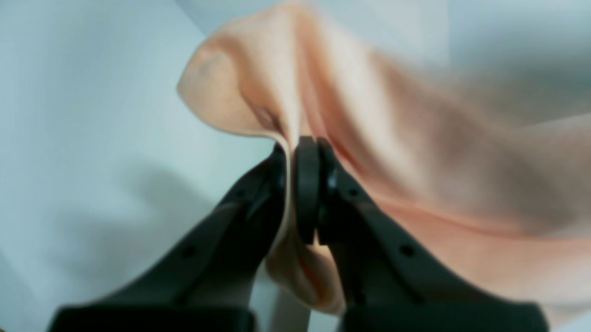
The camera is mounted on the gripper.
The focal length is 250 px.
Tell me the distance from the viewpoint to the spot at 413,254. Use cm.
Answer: 6cm
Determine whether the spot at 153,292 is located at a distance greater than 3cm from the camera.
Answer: yes
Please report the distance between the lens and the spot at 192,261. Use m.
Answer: 0.06m
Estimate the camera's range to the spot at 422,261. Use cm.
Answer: 6cm
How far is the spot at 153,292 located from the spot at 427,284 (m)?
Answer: 0.06m
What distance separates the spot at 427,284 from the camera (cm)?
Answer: 5cm
